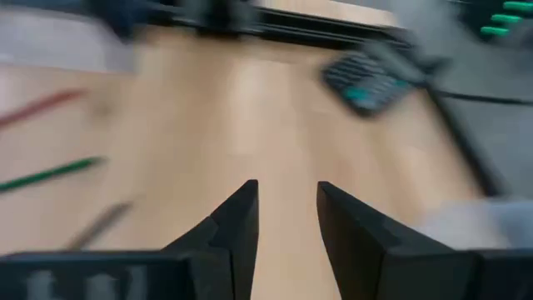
- the green pencil z-depth (inches): 11.0
- left/right shift for the green pencil (inches): left by 8.1
